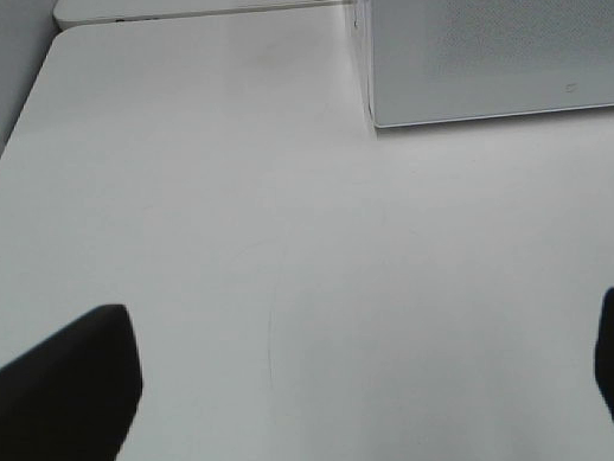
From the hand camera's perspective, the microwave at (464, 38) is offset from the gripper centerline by 4 cm up.
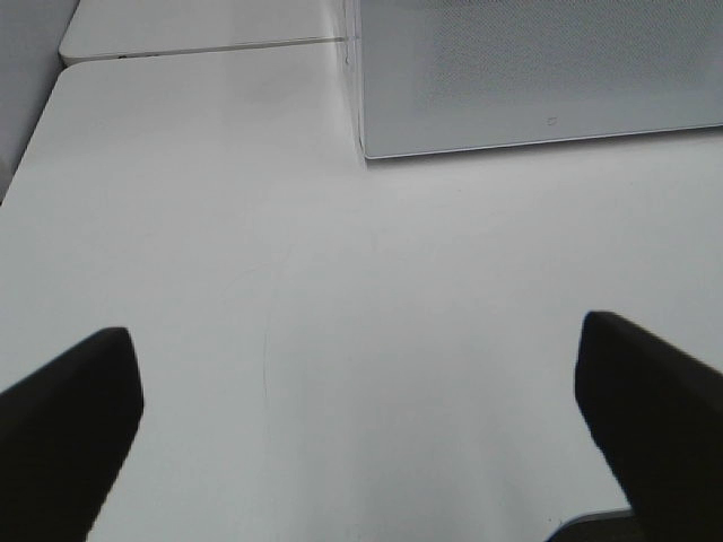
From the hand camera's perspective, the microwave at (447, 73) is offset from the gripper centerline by 4 cm up.
